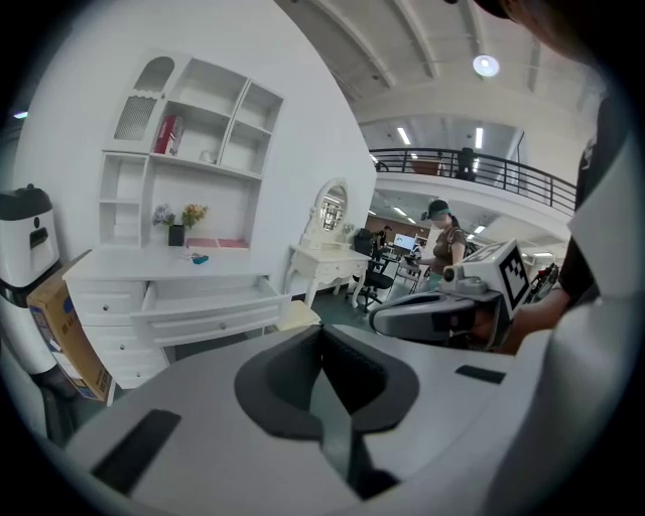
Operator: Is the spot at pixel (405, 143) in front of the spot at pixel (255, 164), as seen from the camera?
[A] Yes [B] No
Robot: B
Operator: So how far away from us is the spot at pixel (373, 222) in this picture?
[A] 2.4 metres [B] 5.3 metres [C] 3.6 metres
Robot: B
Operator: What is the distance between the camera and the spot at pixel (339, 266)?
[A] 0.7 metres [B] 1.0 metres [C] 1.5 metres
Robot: C
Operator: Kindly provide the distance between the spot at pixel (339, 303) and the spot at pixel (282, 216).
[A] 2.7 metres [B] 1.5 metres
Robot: B
